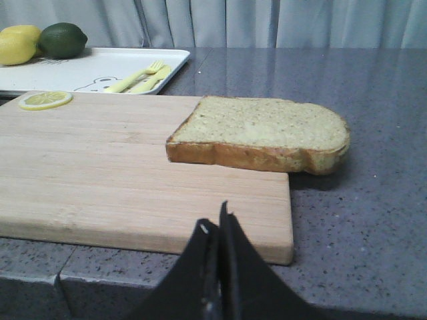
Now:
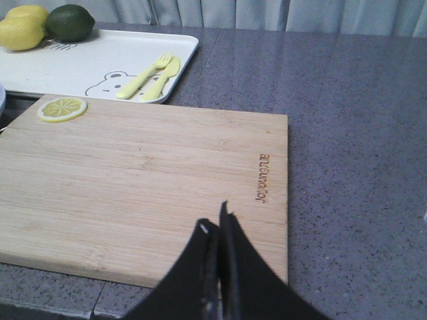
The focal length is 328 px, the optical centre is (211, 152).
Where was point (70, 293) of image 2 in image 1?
[33, 258]
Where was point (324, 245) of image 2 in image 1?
[332, 205]
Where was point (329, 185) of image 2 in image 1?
hidden
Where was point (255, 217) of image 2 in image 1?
[251, 176]
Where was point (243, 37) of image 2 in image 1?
[234, 53]
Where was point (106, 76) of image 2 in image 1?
[95, 80]
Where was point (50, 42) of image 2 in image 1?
[42, 59]
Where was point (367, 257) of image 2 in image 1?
[383, 214]
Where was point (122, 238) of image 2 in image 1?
[99, 198]
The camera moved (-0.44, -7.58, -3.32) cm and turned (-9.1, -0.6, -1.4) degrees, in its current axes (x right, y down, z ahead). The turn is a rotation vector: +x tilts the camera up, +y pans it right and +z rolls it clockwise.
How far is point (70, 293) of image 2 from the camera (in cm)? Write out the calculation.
In image 1: (33, 258)
Lens distortion: small
Corrected for the turn = (33, 258) rotated by (9.1, 0.6, 1.4) degrees = (42, 198)
Disparity in y = 198 - 293 = -95 px
Pixels from centre = 198 - 152 = 46 px
Depth = (focal length * move down - pixels from centre * move ahead) / disparity = (328 * (-7.58) - 46 * (-3.32)) / (-95) = (-2486.24 - (-152.72)) / (-95) = -2333.52 / (-95) = 24.6 cm
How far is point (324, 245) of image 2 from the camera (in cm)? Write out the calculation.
In image 1: (332, 205)
Lens distortion: small
Corrected for the turn = (332, 205) rotated by (9.1, 0.6, 1.4) degrees = (334, 155)
Disparity in y = 155 - 245 = -90 px
Pixels from centre = 155 - 152 = 3 px
Depth = (focal length * move down - pixels from centre * move ahead) / disparity = (328 * (-7.58) - 3 * (-3.32)) / (-90) = (-2486.24 - (-9.96)) / (-90) = -2476.28 / (-90) = 27.5 cm
